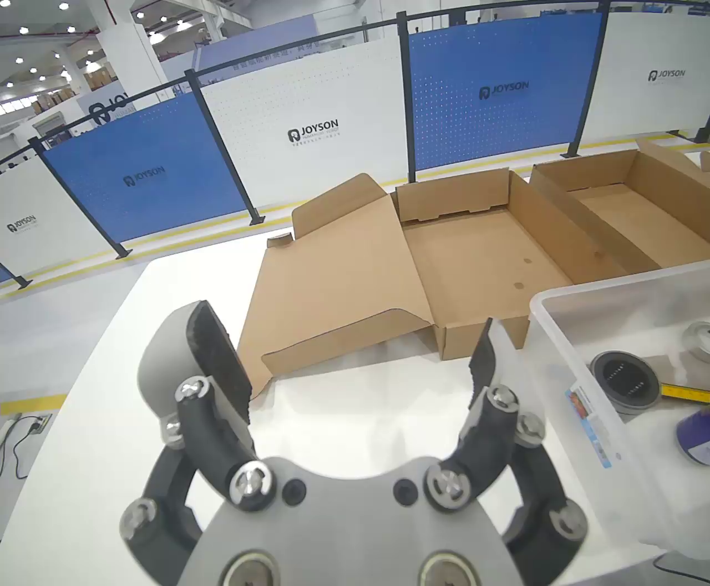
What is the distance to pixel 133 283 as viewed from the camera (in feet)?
6.837

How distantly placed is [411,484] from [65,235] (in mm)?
3765

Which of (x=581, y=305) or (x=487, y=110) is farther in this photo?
(x=487, y=110)

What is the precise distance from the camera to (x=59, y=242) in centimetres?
247.3

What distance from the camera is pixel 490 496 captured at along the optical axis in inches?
8.52

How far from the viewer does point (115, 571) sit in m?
0.221

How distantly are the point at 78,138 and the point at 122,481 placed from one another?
287.3 centimetres

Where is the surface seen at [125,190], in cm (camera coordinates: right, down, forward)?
(-197.1, -100.2, 221.2)

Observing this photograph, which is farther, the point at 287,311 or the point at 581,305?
the point at 287,311

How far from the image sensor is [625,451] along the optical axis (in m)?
0.146

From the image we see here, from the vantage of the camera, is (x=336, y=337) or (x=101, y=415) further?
(x=101, y=415)

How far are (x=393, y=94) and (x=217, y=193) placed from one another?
5.458 ft

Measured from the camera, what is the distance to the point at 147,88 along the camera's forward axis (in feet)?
6.404

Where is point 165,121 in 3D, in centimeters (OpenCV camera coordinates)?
(-140.1, -138.7, 189.8)

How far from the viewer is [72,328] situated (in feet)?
5.993

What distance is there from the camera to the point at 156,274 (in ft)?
1.875

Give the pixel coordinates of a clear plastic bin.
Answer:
(561, 317)

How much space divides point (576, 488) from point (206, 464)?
0.958ft

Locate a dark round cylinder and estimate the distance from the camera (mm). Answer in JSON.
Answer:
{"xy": [626, 382], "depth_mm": 200}
